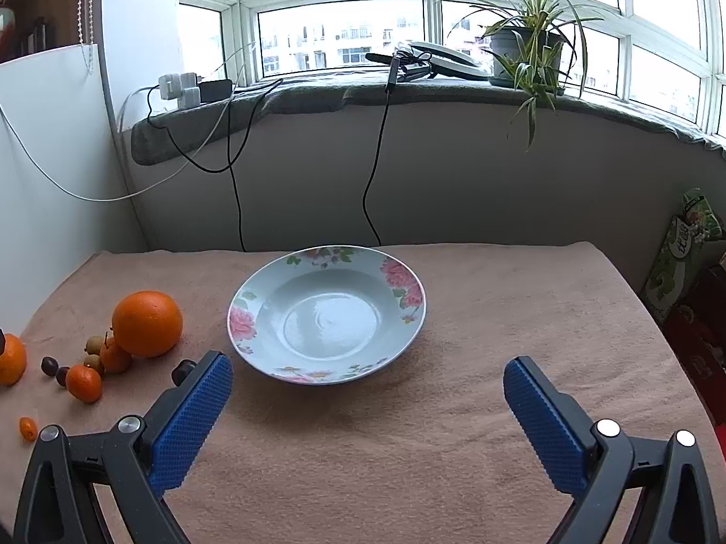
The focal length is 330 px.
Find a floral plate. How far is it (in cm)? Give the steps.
Location: (324, 314)
Endpoints: (228, 333), (425, 297)
Apparent size = sqrt((425 - 228)^2 + (333 - 297)^2) = 200 px
Physical size ≈ 17.5 cm
Distance = focal length * physical size / apparent size = 330 * 17.5 / 200 = 28.9 cm
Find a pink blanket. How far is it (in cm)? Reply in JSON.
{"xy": [394, 493], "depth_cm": 17.0}
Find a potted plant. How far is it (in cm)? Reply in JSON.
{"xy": [528, 31], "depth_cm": 35.9}
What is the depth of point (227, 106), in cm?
45.0
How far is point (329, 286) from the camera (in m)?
0.341
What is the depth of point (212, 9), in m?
0.794
